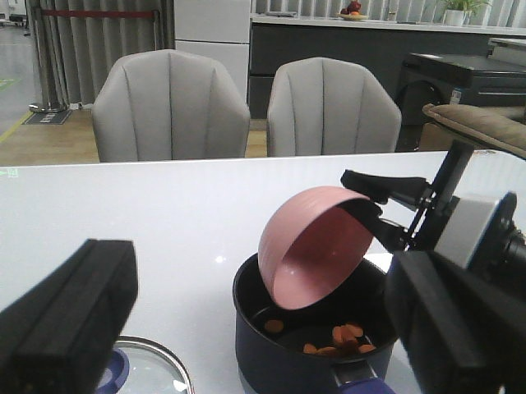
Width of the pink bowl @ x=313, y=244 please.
Approximately 11.6 cm.
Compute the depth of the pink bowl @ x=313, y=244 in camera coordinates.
The depth is 42.9 cm.
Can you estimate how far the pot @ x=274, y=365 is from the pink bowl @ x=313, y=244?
About 12.7 cm, straight-line.
